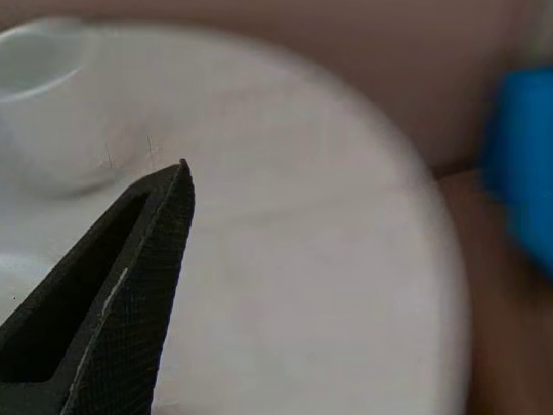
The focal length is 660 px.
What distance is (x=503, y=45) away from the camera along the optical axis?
2.546 feet

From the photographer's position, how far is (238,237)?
472 mm

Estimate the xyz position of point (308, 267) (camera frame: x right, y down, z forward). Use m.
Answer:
(0.023, 0.040, 0.443)

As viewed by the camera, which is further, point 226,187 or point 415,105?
point 415,105

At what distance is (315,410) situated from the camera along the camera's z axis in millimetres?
380

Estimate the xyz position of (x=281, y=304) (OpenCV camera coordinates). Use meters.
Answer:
(0.004, 0.062, 0.430)

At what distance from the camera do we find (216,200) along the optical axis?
1.630 ft

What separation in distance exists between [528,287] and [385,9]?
35.2 centimetres

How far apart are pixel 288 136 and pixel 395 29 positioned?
0.285 metres

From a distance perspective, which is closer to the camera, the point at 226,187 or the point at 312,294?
the point at 312,294

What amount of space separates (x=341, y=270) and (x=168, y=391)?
12.8 centimetres

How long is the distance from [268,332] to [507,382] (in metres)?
0.360

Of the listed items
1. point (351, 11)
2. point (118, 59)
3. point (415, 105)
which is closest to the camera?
point (118, 59)

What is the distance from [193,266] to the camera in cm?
46.4

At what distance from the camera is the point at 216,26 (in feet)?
2.306

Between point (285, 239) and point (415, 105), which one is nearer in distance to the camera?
point (285, 239)

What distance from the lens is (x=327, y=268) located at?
1.439 ft

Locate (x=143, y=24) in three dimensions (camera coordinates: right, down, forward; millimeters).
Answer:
(-126, -181, 690)

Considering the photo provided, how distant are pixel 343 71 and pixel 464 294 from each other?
0.972 ft

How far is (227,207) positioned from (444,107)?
45.5cm

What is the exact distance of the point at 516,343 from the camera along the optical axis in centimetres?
68.3

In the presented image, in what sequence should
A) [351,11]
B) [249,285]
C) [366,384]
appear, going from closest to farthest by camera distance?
[366,384], [249,285], [351,11]

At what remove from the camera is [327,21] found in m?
0.714
